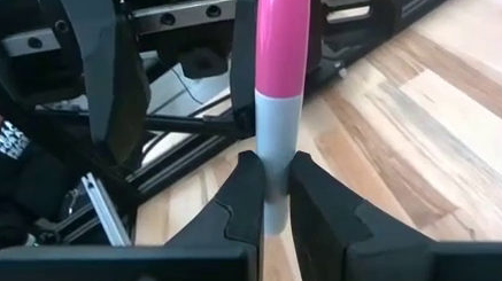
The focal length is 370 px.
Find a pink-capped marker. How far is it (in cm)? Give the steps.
Position in the image: (282, 40)
Opposite edges: (255, 78), (303, 80)
Size in pixels = √((303 − 255)² + (80 − 78)²) = 48 px
Real size ≈ 1.1 cm
Depth = focal length × real size / size in pixels = 370 × 1.1 / 48 = 8.5 cm
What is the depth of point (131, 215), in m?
0.627
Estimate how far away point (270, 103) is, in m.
0.089
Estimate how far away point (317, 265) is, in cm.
7.4
